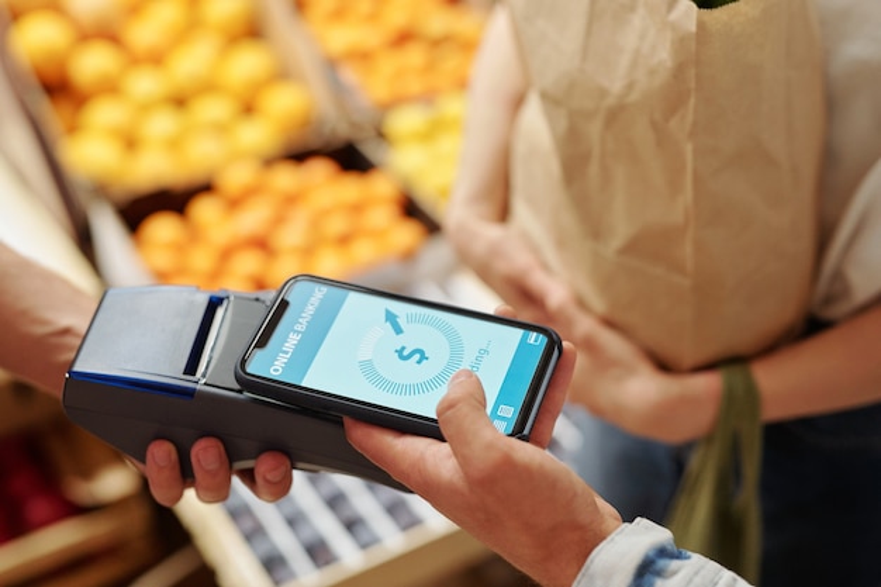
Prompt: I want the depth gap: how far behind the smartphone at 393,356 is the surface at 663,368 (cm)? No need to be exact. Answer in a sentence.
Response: The depth of the surface at 663,368 exceeds that of the smartphone at 393,356 by 17 centimeters.

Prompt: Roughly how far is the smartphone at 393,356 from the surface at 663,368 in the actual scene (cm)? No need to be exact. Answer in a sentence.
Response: Measured point to point, the smartphone at 393,356 and the surface at 663,368 are 23 centimeters apart.

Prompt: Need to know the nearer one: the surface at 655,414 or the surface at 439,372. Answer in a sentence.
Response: Comparing the surface at 655,414 and the surface at 439,372, the smaller distance from the camera belongs to the surface at 439,372.

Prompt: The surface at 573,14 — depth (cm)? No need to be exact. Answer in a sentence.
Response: The camera sees the surface at 573,14 at a depth of 75 centimeters.

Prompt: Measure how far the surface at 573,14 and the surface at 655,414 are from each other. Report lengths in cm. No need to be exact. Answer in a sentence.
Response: The distance from the surface at 573,14 to the surface at 655,414 is 23 centimeters.

